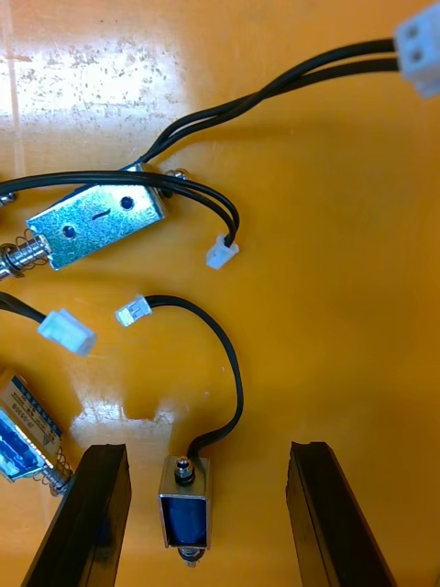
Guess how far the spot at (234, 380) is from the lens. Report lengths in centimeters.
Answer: 11.2
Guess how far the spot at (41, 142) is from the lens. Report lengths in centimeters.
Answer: 9.0
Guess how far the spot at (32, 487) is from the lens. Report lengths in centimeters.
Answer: 12.5
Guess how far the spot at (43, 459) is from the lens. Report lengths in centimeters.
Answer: 10.4
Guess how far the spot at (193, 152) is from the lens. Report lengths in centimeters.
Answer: 9.1
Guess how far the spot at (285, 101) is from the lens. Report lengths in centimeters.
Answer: 8.8
